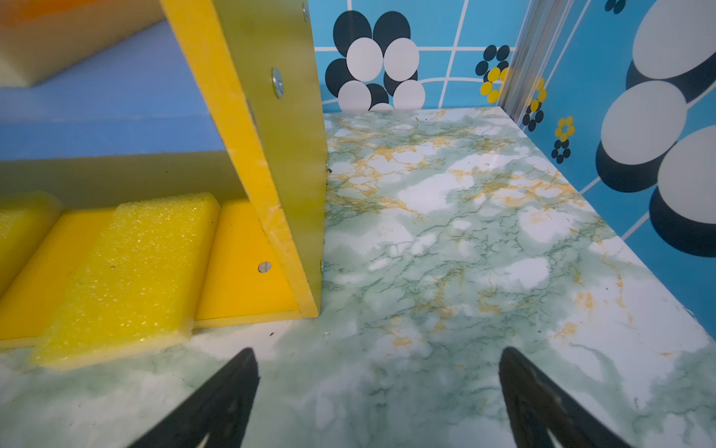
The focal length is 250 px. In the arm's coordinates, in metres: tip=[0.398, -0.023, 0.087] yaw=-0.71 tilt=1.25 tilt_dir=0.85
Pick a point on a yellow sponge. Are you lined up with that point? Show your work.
Yellow sponge: at (128, 308)
Spot straight below the gripper: (367, 409)
Error right in the picture ≈ -0.147 m
Error up in the picture ≈ 0.038 m
Picture right, in the arm's axes = (cos(yaw), sin(yaw)) = (cos(-0.71), sin(-0.71)) = (0.758, -0.652)
Picture up, in the arm's axes = (-sin(yaw), cos(yaw)) = (0.652, 0.758)
Move = error right × picture right + error up × picture up = -0.147 × (0.758, -0.652) + 0.038 × (0.652, 0.758) = (-0.087, 0.125) m
Target = tip + move = (0.398, -0.023) + (-0.087, 0.125) = (0.311, 0.102) m
Distance to move = √((-0.087)² + 0.125²) = 0.152 m
Lined up (within 0.02 m)? 0.152 ≥ 0.02, so no
